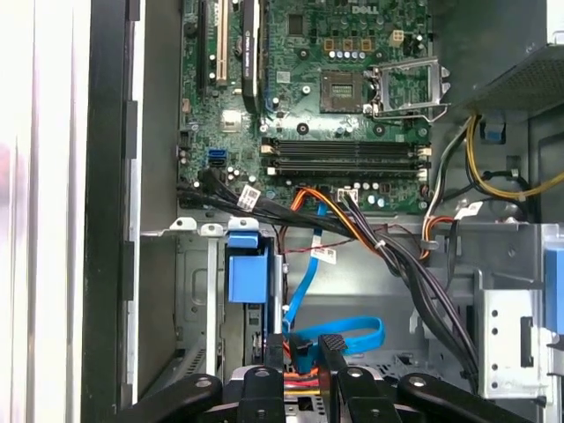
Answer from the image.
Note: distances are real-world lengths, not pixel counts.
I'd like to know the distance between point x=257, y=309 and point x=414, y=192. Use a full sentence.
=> The real-world distance between point x=257, y=309 and point x=414, y=192 is approximately 21.5 centimetres.
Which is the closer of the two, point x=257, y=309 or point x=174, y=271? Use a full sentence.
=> Measured from the camera, the closer of point x=257, y=309 and point x=174, y=271 is point x=257, y=309.
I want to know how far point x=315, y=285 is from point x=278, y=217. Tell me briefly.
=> From point x=315, y=285 to point x=278, y=217 it is 11.0 centimetres.
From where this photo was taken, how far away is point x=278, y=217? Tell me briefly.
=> The range from the camera to point x=278, y=217 is 27.8 centimetres.
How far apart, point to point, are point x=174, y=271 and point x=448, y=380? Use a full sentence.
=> Measured point to point, point x=174, y=271 and point x=448, y=380 are 27.1 centimetres apart.
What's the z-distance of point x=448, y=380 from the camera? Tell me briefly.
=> Point x=448, y=380 is at a depth of 30.8 centimetres.
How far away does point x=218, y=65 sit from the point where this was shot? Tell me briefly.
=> From the lens, point x=218, y=65 is about 32.7 centimetres away.
